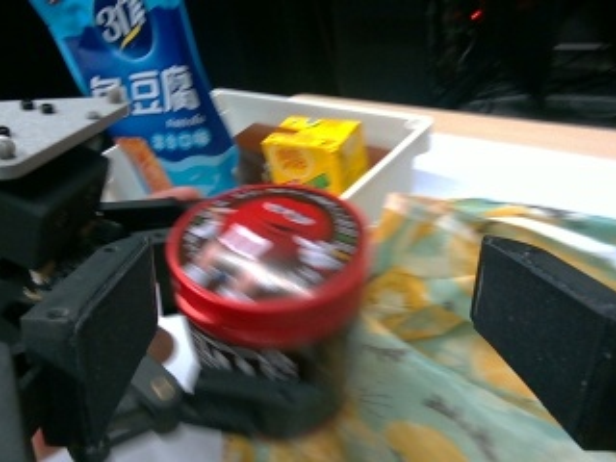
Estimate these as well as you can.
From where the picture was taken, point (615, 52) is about 1765 millimeters away.
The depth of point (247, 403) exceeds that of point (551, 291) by 44 millimeters.
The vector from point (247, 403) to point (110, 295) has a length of 65 millimeters.
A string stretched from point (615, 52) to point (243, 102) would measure 1910 millimeters.
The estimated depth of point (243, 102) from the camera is 486 millimeters.
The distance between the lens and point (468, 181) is 404 millimeters.
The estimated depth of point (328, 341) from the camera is 122 millimeters.
